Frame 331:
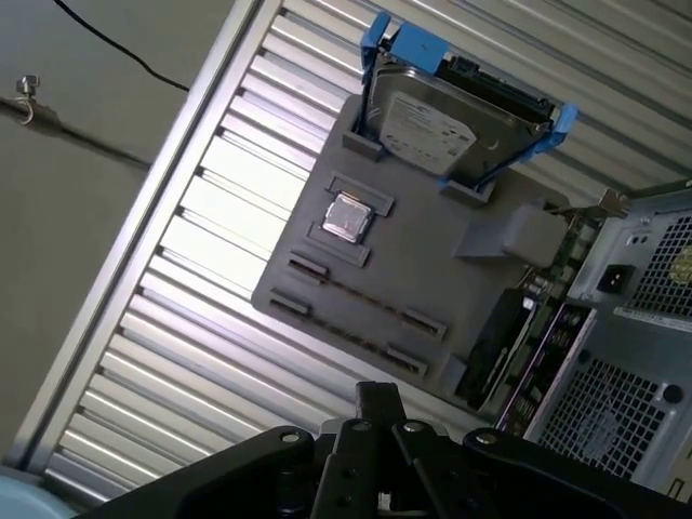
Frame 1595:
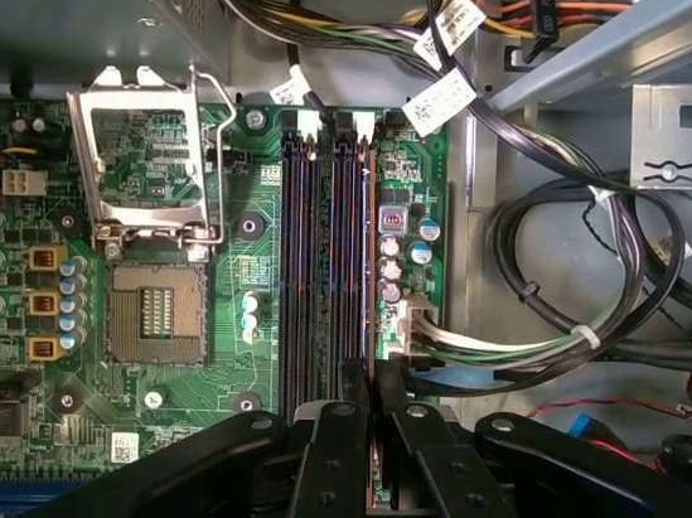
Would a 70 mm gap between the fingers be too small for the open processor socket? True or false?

False

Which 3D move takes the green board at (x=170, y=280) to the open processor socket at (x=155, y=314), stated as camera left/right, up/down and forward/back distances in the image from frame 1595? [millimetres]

left by 7, then down by 14, then forward by 1

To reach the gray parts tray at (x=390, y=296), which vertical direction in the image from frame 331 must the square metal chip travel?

down

